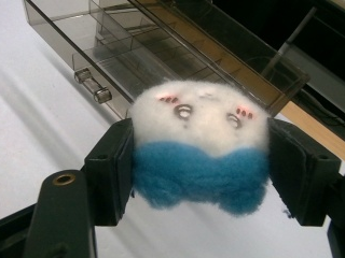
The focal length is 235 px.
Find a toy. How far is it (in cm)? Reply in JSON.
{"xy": [200, 145], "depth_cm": 7.4}
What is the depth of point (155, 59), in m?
0.23
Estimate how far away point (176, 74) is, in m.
0.23
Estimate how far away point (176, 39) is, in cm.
22.6
